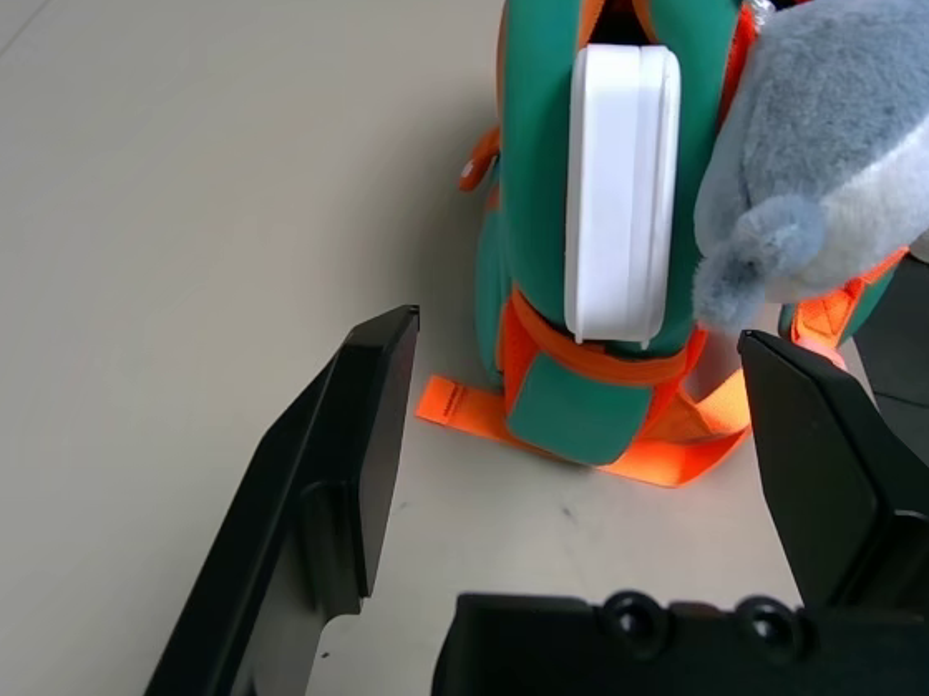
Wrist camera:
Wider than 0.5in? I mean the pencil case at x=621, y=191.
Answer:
Yes
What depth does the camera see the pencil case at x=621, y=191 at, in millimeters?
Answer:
I'd estimate 183mm.
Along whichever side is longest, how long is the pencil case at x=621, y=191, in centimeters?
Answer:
Best guess, 8.5cm.
